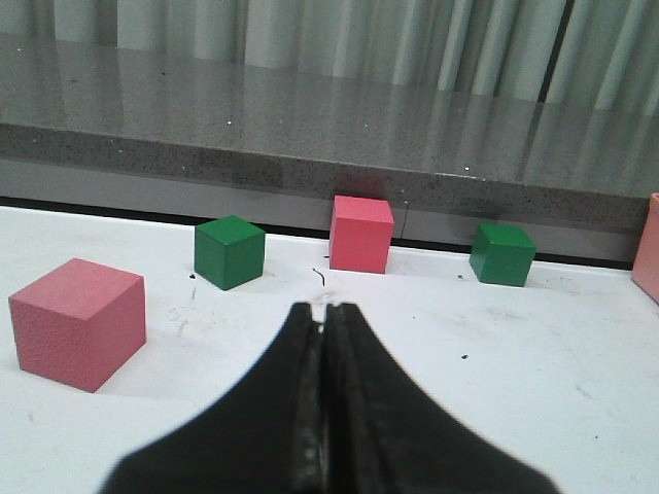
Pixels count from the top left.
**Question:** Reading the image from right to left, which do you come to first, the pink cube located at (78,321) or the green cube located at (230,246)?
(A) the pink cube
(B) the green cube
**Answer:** B

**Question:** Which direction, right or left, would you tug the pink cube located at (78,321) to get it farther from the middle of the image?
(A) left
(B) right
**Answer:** A

